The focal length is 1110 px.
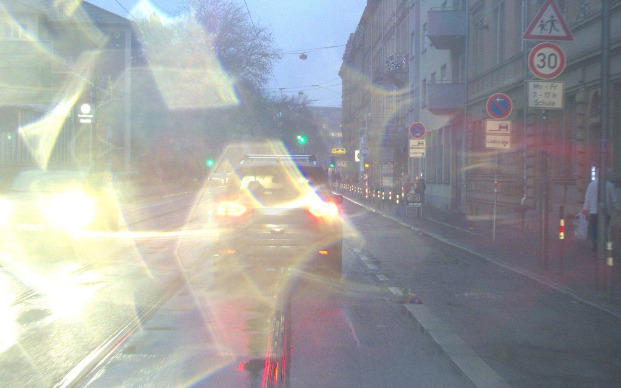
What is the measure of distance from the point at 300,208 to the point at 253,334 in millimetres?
1775

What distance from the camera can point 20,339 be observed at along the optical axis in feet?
32.8

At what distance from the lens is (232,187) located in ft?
48.4

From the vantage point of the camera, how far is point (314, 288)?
14.8 metres

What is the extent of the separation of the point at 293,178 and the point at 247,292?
1628 millimetres

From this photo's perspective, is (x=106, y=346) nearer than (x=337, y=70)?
Yes

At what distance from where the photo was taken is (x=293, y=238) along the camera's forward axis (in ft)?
48.4

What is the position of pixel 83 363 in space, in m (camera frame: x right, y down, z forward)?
(-1.81, 1.38, 8.89)

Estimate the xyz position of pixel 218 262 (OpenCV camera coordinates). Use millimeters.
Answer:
(-1200, 956, 14717)

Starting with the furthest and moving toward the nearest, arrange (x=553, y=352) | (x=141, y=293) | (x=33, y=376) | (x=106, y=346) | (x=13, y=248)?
(x=13, y=248) → (x=553, y=352) → (x=141, y=293) → (x=106, y=346) → (x=33, y=376)

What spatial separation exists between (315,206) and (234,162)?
4.02 feet

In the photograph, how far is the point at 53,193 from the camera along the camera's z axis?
20.1 meters

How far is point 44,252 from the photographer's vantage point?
791 inches

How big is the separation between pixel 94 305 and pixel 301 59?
7.11 metres

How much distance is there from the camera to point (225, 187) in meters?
14.8

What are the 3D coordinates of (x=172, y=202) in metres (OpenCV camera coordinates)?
(-1.80, 0.16, 14.64)

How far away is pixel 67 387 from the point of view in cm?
789

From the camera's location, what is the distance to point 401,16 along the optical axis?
17995 mm

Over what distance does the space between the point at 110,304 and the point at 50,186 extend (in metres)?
8.02

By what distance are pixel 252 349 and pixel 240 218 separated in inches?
68.4

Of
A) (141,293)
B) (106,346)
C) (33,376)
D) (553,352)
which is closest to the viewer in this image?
(33,376)

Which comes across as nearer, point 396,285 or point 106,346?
point 106,346

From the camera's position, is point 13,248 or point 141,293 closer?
point 141,293
